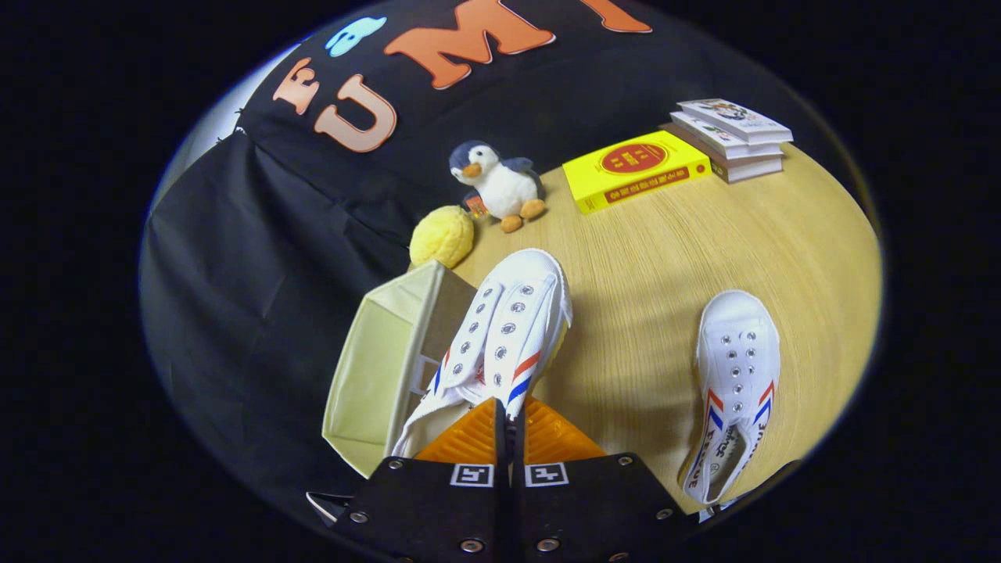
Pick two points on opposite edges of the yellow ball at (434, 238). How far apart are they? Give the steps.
Physical size ≈ 13.8 cm
Endpoints: (411, 238), (474, 238)
Size in pixels = 474 - 411 = 63 px
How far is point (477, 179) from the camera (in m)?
0.456
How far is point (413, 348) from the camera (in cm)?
19.9
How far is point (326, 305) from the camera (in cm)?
76.0
